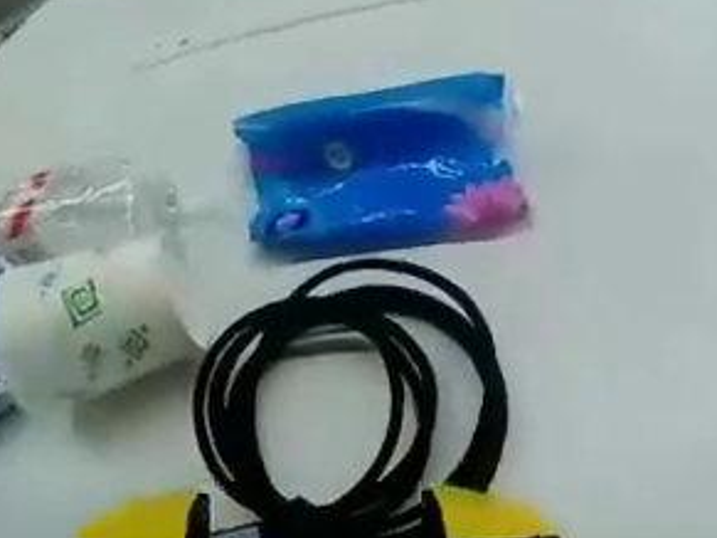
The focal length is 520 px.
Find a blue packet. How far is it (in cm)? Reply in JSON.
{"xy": [405, 166], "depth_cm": 24.1}
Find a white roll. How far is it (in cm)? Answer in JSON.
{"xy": [87, 322], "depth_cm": 19.1}
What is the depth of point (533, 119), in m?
0.261
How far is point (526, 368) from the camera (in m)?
0.180
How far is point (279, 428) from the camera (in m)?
0.195
